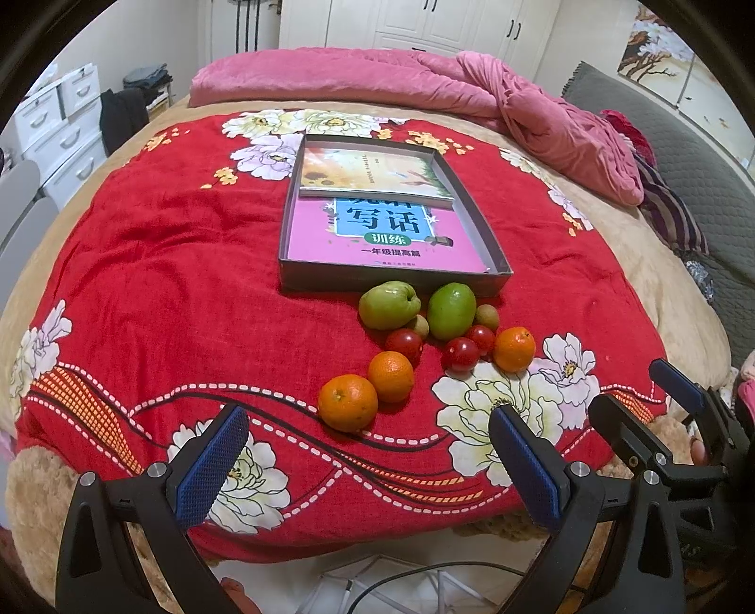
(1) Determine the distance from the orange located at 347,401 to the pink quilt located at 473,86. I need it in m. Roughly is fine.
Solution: 0.96 m.
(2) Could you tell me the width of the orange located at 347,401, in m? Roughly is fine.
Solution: 0.04 m.
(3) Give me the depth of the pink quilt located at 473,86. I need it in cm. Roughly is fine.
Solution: 64 cm.
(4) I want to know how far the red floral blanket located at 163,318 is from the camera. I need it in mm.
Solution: 208 mm.
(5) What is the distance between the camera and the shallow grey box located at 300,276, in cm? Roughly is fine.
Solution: 24 cm.
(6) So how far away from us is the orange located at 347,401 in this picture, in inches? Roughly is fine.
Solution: 7 in.
